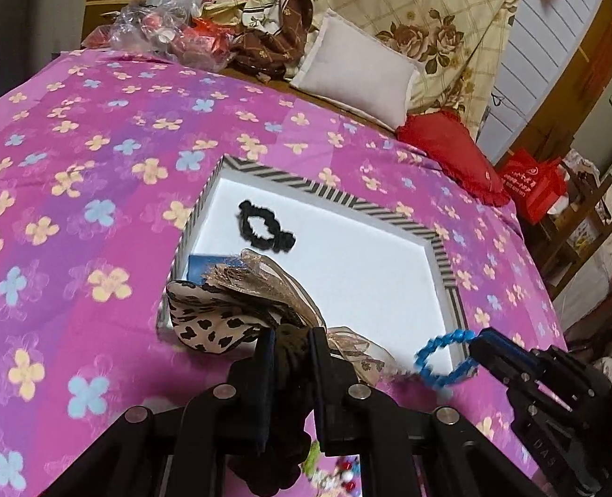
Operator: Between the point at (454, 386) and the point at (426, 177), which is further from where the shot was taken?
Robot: The point at (426, 177).
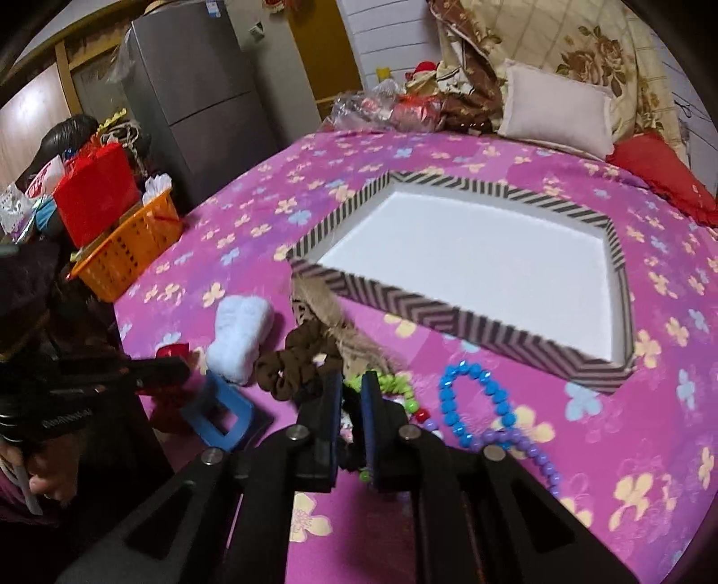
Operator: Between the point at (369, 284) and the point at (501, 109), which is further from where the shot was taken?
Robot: The point at (501, 109).
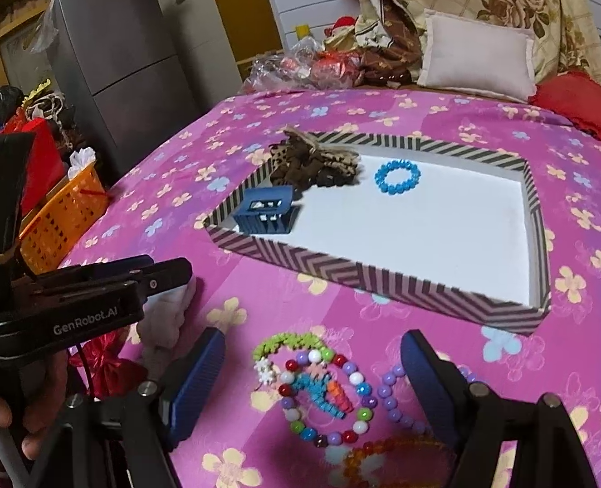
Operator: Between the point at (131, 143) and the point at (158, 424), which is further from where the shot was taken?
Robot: The point at (131, 143).
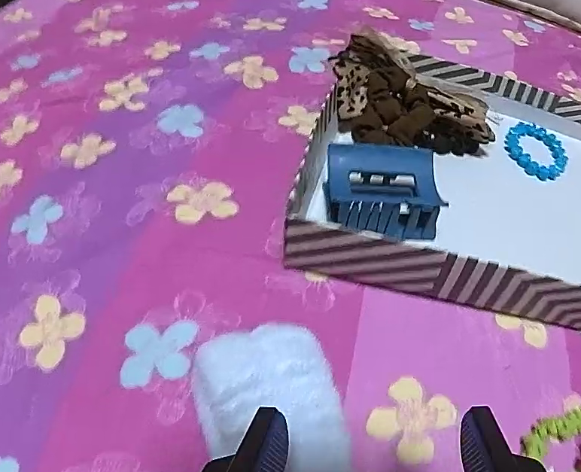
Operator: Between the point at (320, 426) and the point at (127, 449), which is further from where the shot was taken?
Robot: The point at (127, 449).
